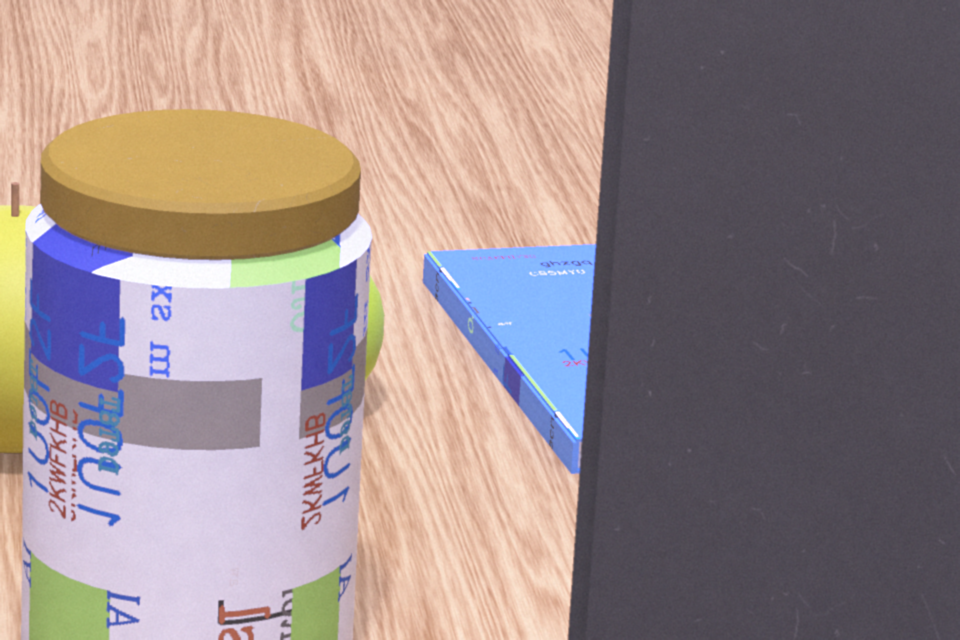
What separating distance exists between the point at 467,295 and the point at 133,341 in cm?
33.0

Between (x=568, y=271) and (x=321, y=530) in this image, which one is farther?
(x=568, y=271)

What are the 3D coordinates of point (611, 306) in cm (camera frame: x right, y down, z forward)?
(2.1, -0.2, 56.3)

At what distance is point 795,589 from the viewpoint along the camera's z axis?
0.574 metres

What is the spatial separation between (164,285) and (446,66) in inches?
24.95

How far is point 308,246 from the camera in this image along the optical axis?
87.0cm

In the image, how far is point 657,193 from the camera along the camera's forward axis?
1.823 ft

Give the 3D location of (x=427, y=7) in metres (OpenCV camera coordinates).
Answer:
(-0.023, -0.139, 1.566)

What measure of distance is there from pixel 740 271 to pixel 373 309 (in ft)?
1.759

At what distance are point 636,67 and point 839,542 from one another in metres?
0.086

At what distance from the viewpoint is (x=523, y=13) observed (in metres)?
1.565

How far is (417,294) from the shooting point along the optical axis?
1214mm

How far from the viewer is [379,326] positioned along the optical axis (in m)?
1.092

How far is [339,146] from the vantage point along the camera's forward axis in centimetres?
90.3

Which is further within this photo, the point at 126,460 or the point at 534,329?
the point at 534,329

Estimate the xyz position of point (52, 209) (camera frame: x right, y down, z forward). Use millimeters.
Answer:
(-107, -28, 875)

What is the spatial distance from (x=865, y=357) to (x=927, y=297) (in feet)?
0.047

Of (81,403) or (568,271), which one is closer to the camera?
(81,403)

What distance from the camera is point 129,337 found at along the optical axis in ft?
2.832

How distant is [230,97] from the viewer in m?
1.420

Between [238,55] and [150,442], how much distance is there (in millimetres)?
623
